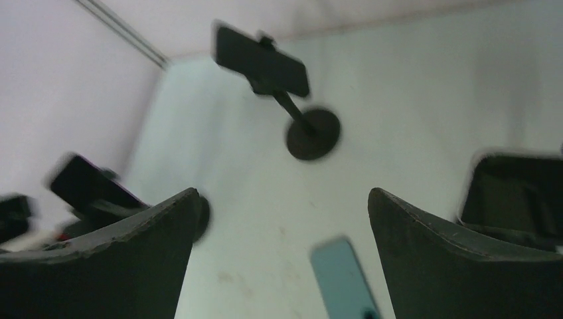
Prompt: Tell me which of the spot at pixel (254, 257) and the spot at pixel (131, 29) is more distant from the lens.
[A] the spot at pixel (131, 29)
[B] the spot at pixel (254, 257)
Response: [A]

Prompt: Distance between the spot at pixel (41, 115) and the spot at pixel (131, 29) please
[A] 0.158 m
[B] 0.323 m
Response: [B]

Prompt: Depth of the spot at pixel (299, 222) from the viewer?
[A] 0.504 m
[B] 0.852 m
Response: [A]

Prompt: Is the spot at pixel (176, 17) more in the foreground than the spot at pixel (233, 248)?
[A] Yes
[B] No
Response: [B]

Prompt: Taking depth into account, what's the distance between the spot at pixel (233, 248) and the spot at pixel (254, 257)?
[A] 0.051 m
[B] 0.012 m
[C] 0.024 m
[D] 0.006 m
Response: [A]

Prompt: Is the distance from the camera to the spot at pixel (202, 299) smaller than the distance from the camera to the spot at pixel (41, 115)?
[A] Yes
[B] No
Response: [A]

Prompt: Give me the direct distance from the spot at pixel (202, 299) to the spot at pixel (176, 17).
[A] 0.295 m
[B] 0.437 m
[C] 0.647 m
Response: [C]

